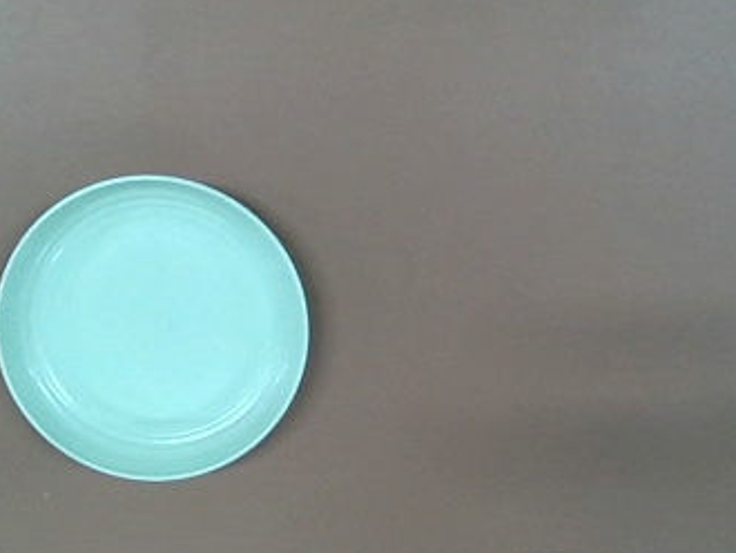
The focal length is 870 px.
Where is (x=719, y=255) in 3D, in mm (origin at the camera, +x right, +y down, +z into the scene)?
(231, -14, 580)

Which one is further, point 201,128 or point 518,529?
point 518,529

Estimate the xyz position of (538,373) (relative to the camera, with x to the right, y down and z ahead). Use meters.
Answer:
(0.114, 0.065, 0.587)

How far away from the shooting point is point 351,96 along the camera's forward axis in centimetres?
54.7

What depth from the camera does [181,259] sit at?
55.2 cm

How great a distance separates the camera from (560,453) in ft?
1.961

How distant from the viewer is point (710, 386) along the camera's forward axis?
59.6 cm

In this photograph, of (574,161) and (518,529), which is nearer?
(574,161)

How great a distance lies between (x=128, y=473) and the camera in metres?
0.558

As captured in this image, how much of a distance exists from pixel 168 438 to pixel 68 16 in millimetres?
279

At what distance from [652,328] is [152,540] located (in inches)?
14.53

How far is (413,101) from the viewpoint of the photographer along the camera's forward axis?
0.550 meters

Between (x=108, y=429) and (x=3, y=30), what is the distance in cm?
26.5

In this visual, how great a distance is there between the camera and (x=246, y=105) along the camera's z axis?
0.544 m

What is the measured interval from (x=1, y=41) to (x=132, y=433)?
0.873 feet

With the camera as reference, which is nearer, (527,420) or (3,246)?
(3,246)

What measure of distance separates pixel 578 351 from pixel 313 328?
0.178 metres

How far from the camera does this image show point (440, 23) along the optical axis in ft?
1.780

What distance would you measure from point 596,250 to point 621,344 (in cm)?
6.6

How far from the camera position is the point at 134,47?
0.533 metres

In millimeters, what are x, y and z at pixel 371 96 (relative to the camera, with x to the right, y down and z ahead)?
(2, -114, 548)
